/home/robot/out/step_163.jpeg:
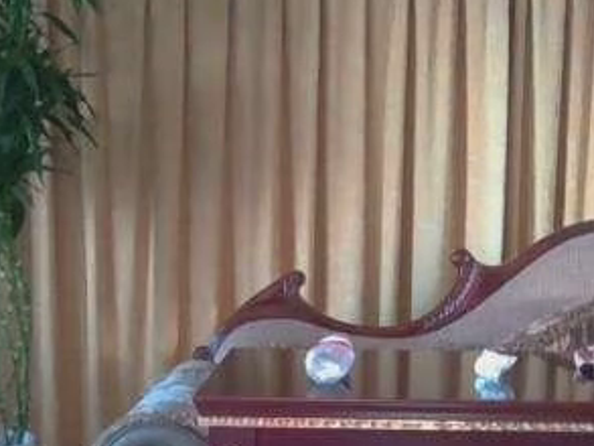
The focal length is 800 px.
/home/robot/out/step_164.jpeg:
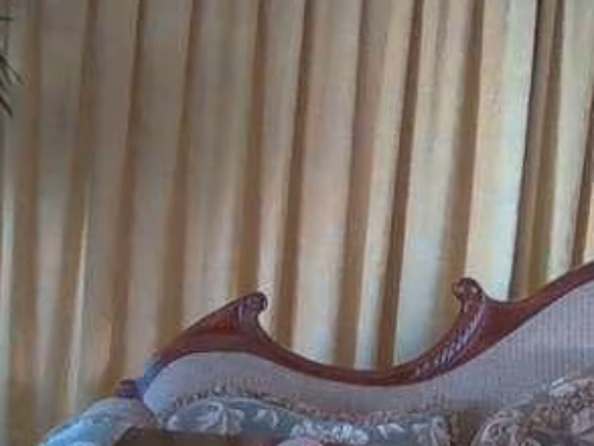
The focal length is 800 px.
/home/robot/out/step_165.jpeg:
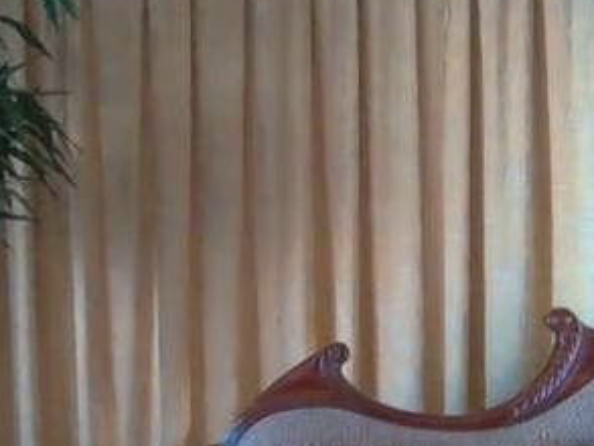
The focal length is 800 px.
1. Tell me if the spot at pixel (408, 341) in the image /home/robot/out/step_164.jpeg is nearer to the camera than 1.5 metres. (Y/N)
N
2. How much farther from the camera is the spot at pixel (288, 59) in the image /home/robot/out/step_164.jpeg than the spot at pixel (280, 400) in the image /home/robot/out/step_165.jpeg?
0.70 metres
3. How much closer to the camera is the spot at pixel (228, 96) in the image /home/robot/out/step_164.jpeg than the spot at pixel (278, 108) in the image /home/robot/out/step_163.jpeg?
0.61 metres
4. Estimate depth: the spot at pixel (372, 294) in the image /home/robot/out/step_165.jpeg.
roughly 2.55 metres
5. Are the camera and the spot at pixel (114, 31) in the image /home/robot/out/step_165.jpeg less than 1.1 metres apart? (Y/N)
N
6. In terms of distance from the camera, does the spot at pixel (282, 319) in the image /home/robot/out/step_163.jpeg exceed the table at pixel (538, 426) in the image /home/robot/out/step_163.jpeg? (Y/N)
Y
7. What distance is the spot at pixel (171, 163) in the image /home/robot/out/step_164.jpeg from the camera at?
roughly 2.66 metres
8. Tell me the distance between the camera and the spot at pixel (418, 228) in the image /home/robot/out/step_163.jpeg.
roughly 3.25 metres
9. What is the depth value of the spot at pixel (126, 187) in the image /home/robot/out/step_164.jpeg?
roughly 2.66 metres
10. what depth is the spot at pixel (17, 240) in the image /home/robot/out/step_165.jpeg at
roughly 2.64 metres
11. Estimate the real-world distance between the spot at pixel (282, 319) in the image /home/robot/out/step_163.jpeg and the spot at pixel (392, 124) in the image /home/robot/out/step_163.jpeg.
roughly 1.01 metres
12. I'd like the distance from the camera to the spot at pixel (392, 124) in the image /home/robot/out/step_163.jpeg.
roughly 3.26 metres
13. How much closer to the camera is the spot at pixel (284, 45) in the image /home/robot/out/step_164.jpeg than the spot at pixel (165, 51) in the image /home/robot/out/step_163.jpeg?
0.61 metres
